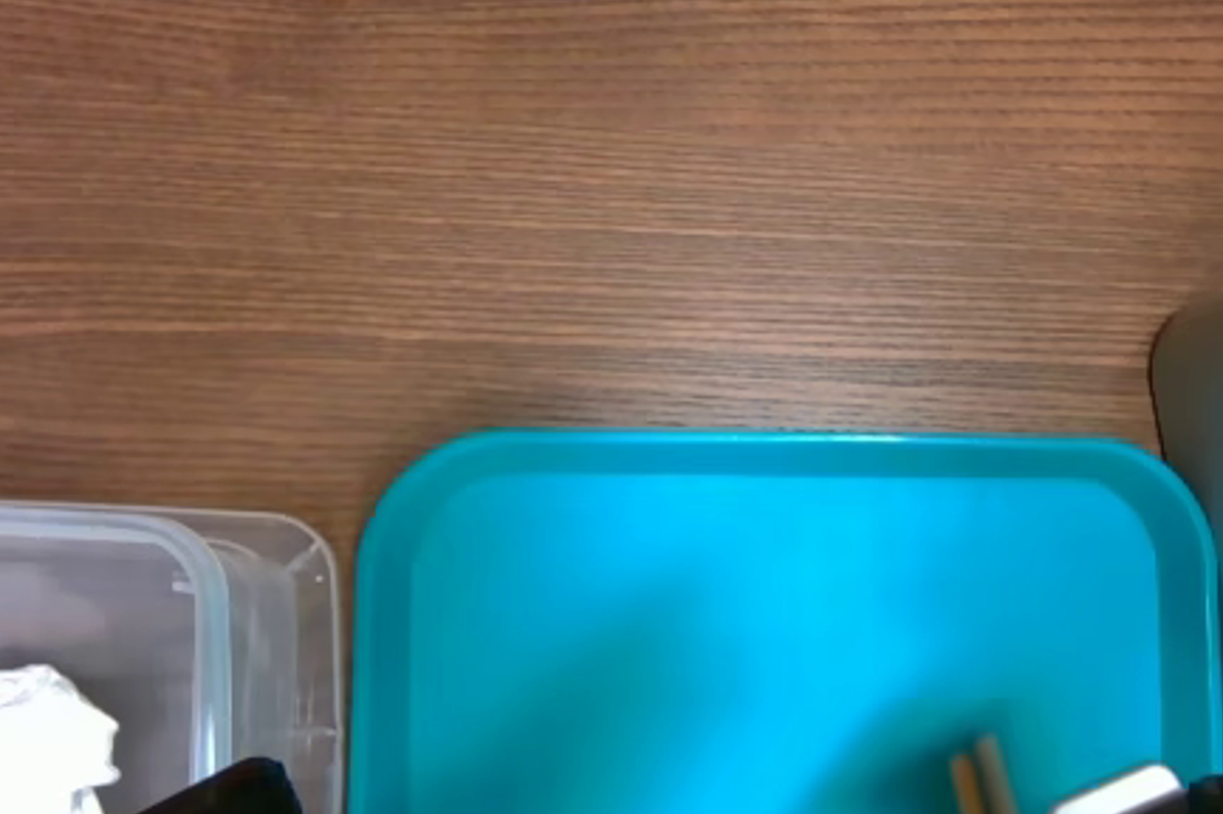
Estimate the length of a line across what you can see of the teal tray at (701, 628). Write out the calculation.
Real size ≈ 29.9 cm
Edges: (354, 712), (1218, 712)
Size in pixels = 1218 − 354 = 864 px
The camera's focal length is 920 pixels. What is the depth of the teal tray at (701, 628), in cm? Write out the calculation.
Depth = focal length × real size / size in pixels = 920 × 29.9 / 864 = 31.8 cm
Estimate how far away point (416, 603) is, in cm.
30.5
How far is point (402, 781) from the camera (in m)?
0.298
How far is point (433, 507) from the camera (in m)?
0.305
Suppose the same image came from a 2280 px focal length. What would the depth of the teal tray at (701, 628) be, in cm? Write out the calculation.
Depth = focal length × real size / size in pixels = 2280 × 29.9 / 864 = 78.9 cm
